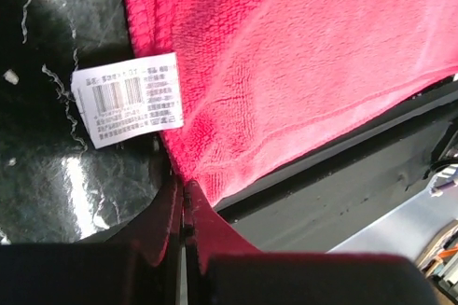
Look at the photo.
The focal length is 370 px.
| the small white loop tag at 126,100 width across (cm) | 3.4 |
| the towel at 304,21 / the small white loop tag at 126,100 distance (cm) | 8.3 |
